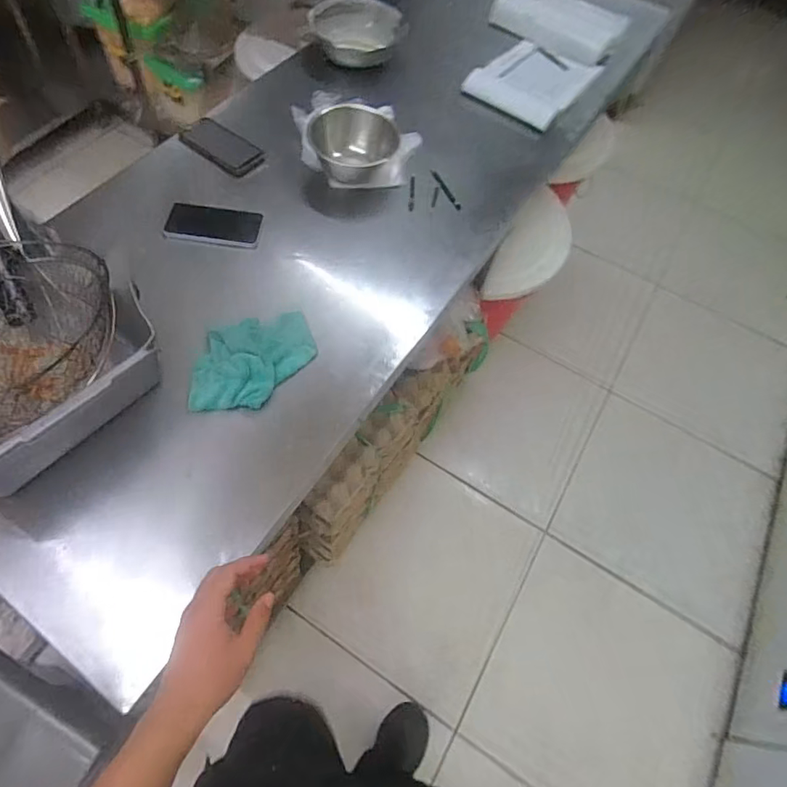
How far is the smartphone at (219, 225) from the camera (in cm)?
90.0
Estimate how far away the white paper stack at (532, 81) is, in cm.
119.2
